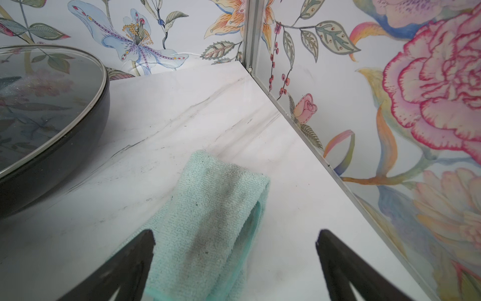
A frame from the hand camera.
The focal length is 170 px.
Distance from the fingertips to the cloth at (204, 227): 83 millimeters.
